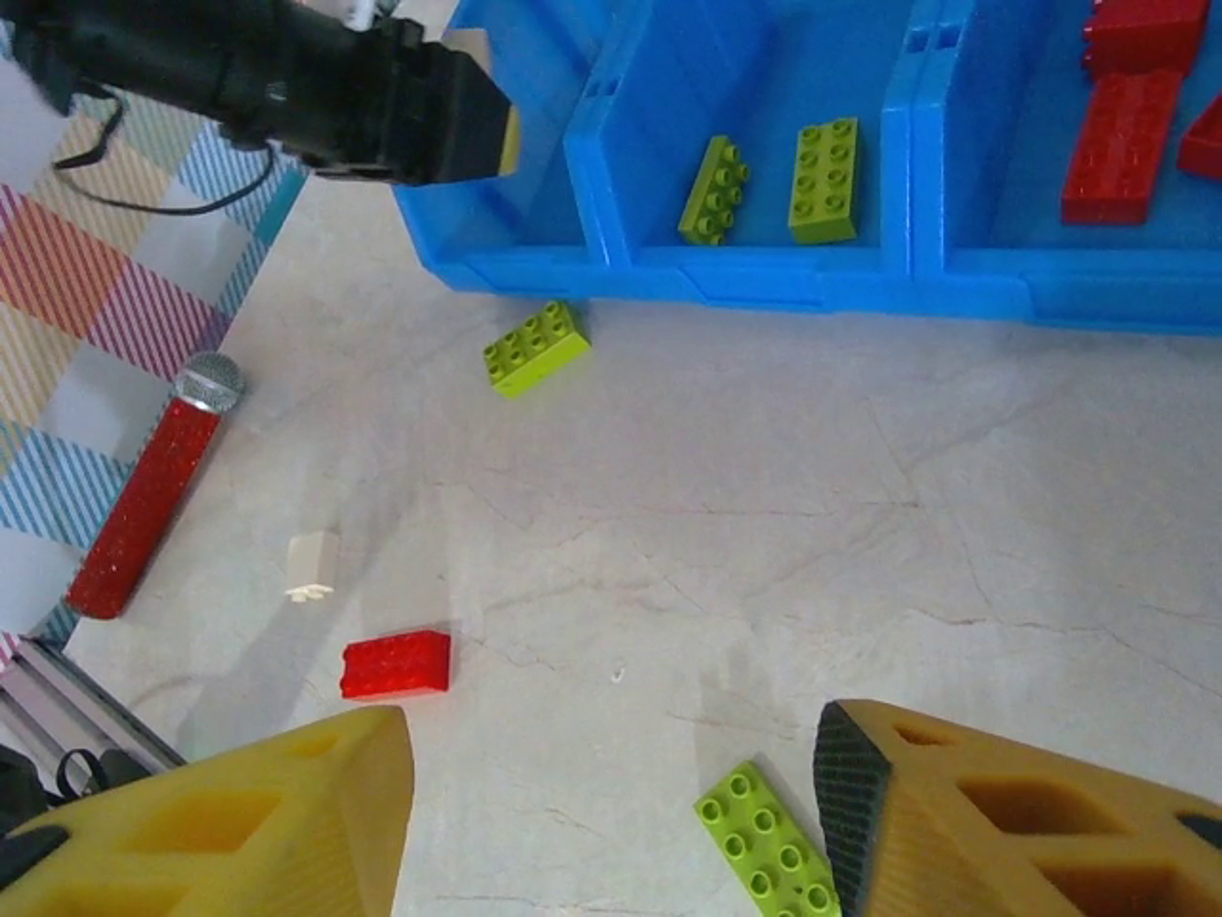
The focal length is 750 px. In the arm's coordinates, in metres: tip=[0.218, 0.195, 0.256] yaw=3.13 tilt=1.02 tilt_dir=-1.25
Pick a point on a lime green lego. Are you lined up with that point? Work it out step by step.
Lime green lego: at (766, 849)
Spot straight below the gripper: (914, 812)
Offset right in the image ≈ -0.056 m
Offset up in the image ≈ -0.013 m
Image right, in the arm's axes = (cos(yaw), sin(yaw)) = (cos(3.13), sin(3.13)) = (-1.000, 0.012)
Image up, in the arm's axes = (-sin(yaw), cos(yaw)) = (-0.012, -1.000)
Move = offset right × image right + offset up × image up = -0.056 × (-1.000, 0.012) + (-0.013) × (-0.012, -1.000) = (0.056, 0.012) m
Target = tip + move = (0.218, 0.195) + (0.056, 0.012) = (0.274, 0.207) m
Distance to move = √(0.056² + 0.012²) = 0.057 m
Lined up (within 0.02 m)? 0.057 ≥ 0.02, so no
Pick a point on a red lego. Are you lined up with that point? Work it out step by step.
Red lego: at (405, 663)
Spot straight below the gripper: (914, 812)
Offset right in the image ≈ -0.249 m
Offset up in the image ≈ 0.080 m
Image right, in the arm's axes = (cos(yaw), sin(yaw)) = (cos(3.13), sin(3.13)) = (-1.000, 0.012)
Image up, in the arm's axes = (-sin(yaw), cos(yaw)) = (-0.012, -1.000)
Move = offset right × image right + offset up × image up = -0.249 × (-1.000, 0.012) + 0.080 × (-0.012, -1.000) = (0.248, -0.083) m
Target = tip + move = (0.218, 0.195) + (0.248, -0.083) = (0.466, 0.112) m
Distance to move = √(0.248² + (-0.083)²) = 0.262 m
Lined up (within 0.02 m)? 0.262 ≥ 0.02, so no
